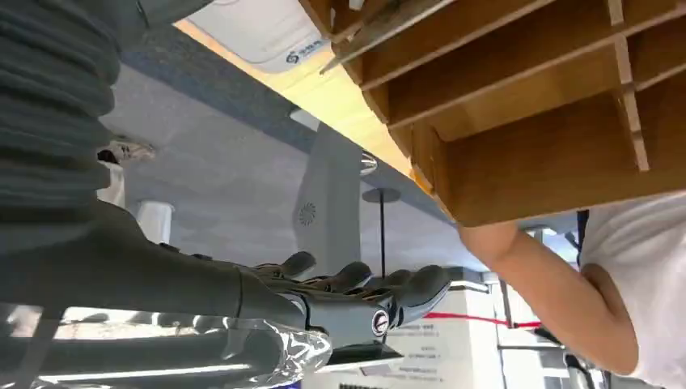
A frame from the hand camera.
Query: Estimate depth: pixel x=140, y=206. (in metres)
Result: About 2.623 m from the camera.
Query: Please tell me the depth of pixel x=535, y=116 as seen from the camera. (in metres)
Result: The depth is 0.212 m.
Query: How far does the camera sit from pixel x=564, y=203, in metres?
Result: It's 0.187 m away.
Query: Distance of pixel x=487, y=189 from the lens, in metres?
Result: That's 0.216 m.
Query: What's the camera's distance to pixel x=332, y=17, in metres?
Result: Roughly 0.156 m from the viewpoint.
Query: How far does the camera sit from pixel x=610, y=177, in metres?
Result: Pixel x=610, y=177 sits about 0.179 m away.
